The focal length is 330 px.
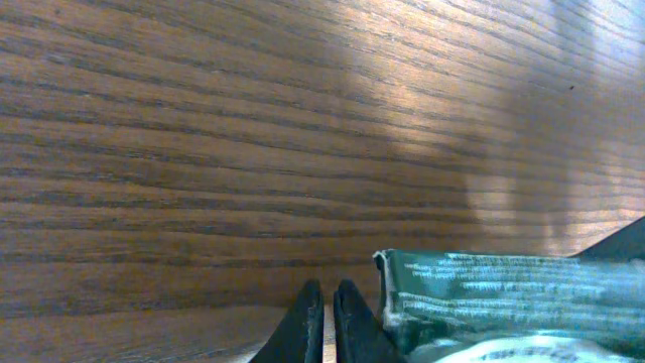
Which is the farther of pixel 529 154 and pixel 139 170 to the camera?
pixel 529 154

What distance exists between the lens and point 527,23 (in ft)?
0.453

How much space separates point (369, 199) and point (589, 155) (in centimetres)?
14.5

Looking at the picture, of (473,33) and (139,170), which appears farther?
(473,33)

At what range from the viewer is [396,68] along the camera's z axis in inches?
4.19

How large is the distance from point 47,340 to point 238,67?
0.074 meters

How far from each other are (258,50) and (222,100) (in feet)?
0.054

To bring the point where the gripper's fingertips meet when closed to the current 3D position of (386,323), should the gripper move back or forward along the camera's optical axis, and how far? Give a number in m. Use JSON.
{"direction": "back", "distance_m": 0.022}

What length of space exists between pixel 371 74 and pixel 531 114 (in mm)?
89

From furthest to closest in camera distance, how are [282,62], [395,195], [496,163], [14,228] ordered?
[496,163]
[395,195]
[282,62]
[14,228]

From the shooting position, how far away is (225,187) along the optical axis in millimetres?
83

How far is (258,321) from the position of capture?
0.090 meters

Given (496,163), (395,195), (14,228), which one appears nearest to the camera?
(14,228)

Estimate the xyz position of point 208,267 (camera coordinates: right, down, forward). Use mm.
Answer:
(-30, 22, 83)

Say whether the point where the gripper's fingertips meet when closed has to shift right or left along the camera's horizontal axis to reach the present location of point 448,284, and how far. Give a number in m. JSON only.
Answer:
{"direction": "right", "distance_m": 0.031}

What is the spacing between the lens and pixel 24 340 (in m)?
0.066

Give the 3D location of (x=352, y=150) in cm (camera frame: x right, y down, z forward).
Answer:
(0.8, -1.0, 10.1)

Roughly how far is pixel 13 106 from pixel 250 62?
0.161 ft

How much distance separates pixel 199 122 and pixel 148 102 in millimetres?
11

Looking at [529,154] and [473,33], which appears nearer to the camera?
[473,33]

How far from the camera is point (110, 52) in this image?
6.9 cm

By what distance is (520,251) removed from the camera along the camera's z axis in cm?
14.9

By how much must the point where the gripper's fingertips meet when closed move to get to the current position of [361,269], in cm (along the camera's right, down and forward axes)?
(1.3, -0.5, 1.1)

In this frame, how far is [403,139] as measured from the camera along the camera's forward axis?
110 millimetres

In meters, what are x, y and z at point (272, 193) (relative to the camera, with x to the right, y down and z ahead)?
(-0.014, 0.003, 0.090)

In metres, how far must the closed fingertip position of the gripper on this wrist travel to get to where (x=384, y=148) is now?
0.050

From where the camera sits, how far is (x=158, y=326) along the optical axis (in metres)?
0.078
